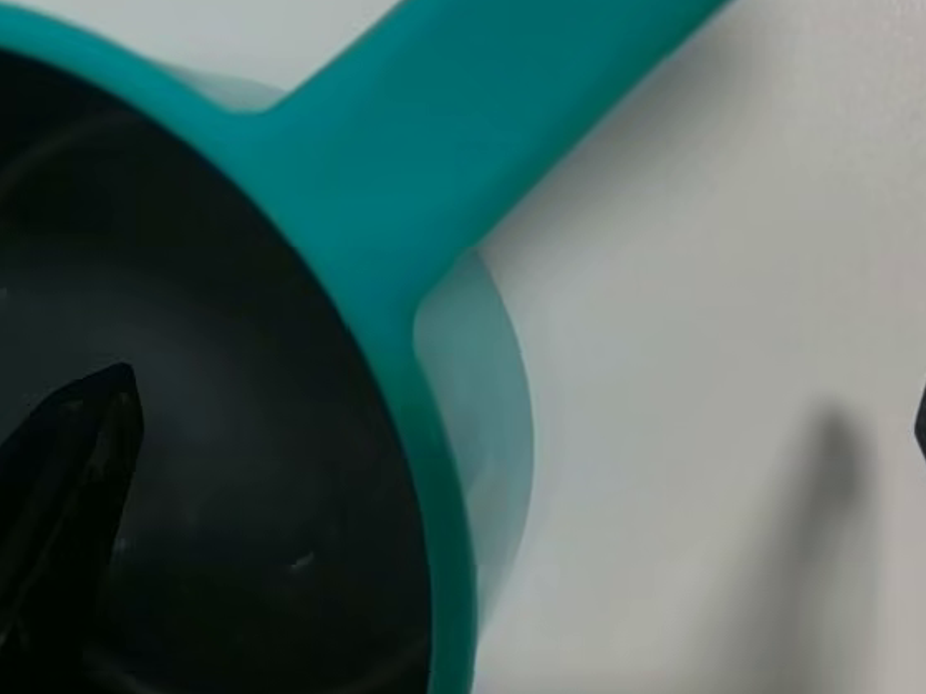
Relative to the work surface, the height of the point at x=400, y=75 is 72 mm.
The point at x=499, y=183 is 70 mm above the work surface.
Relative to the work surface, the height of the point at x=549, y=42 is 73 mm.
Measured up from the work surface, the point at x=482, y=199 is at 70 mm.
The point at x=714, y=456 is 0 mm above the work surface.
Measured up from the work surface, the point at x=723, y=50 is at 0 mm.
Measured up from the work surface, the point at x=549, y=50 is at 73 mm.
